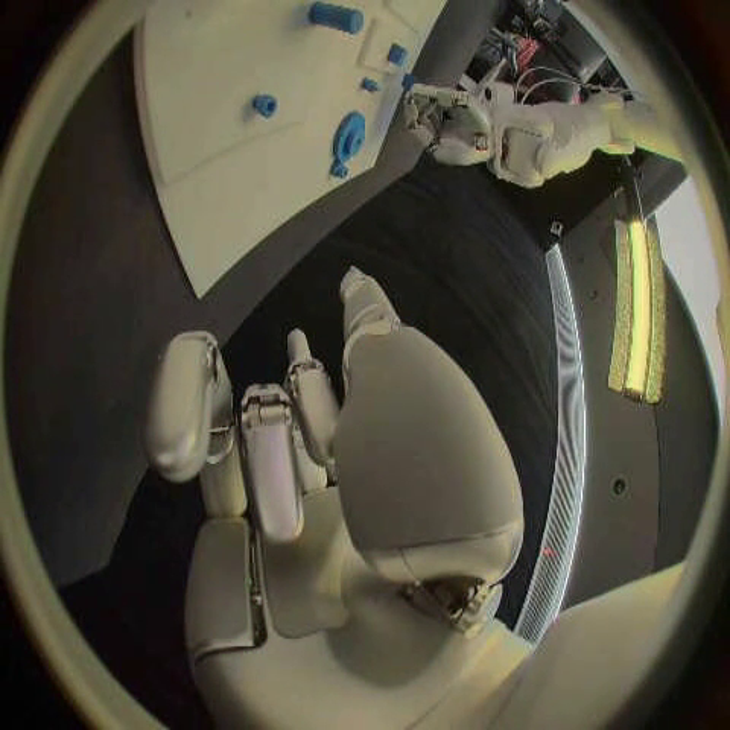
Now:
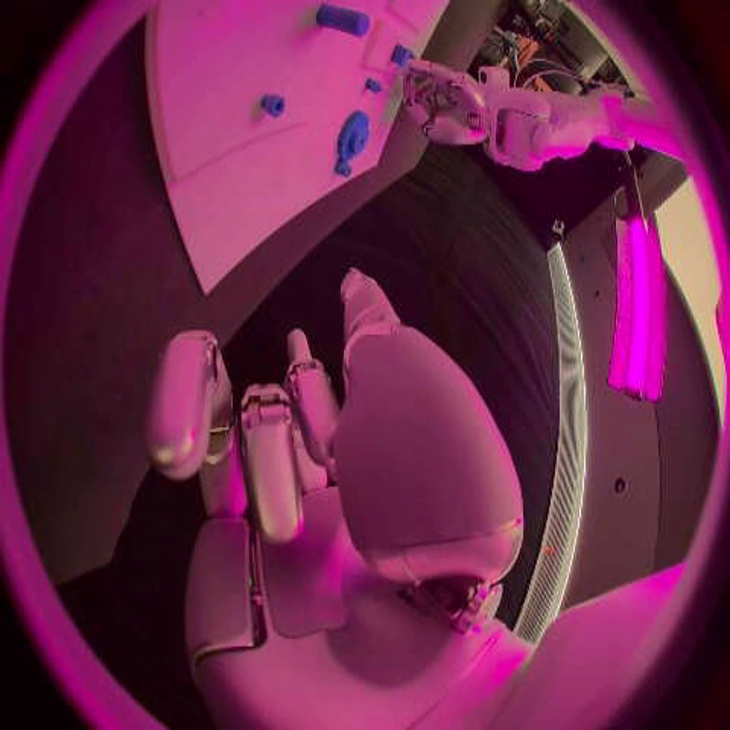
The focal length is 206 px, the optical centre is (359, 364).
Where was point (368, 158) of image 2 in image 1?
[365, 159]
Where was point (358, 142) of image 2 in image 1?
[354, 142]
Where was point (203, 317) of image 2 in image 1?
[198, 319]
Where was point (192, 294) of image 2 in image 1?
[187, 296]
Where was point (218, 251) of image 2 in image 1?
[213, 253]
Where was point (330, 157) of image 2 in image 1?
[326, 158]
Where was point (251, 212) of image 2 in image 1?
[246, 213]
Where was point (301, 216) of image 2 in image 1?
[298, 218]
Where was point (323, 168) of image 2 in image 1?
[318, 169]
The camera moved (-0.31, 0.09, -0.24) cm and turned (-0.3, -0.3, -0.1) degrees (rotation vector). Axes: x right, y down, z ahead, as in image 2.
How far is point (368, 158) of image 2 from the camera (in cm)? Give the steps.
Match in image 1: (365, 159)
Lens distortion: small
With the camera's turn undone = (365, 159) rotated by (0.3, 0.3, 0.1) degrees = (366, 157)
Disparity in x = 366 - 368 = -2 px, too small to triangulate
Estimated depth: about 31.8 cm
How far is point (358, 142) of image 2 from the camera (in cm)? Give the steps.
Match in image 1: (354, 142)
Lens distortion: small
With the camera's turn undone = (354, 142) rotated by (0.3, 0.3, 0.1) degrees = (355, 140)
Disparity in x = 355 - 358 = -3 px, too small to triangulate
Estimated depth: about 21.9 cm
